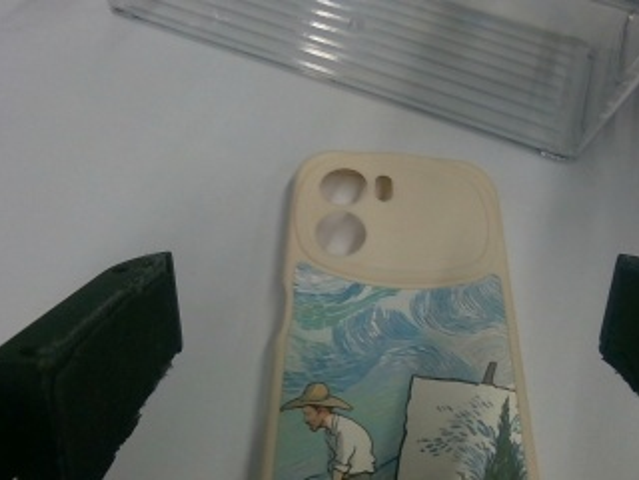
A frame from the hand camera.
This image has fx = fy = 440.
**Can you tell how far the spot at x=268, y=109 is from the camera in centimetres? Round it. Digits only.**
21

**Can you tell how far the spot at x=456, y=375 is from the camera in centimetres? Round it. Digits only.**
13

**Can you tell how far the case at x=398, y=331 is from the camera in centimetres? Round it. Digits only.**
14

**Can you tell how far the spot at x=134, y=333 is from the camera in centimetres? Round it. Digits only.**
7

